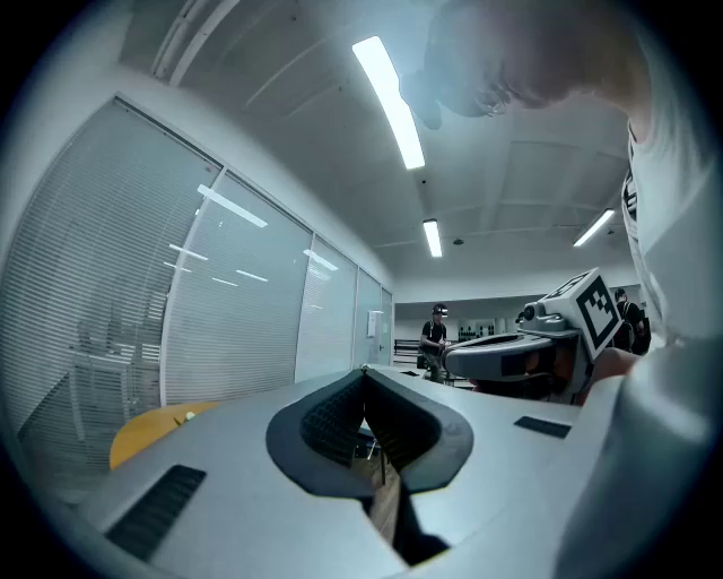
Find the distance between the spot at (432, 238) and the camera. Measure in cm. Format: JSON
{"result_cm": 282.2}
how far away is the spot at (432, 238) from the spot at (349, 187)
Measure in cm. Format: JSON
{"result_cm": 174.1}
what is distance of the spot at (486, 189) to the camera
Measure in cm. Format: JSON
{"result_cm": 260.0}
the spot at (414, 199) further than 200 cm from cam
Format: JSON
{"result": true}
